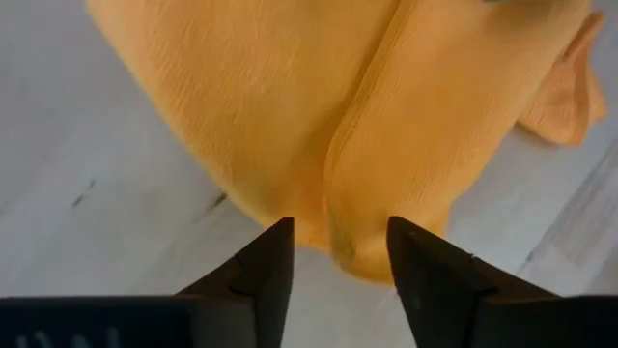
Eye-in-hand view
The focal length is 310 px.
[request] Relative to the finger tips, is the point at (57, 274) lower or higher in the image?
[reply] lower
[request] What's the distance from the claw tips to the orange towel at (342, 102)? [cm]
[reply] 5.0
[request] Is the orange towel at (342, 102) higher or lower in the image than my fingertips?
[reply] higher
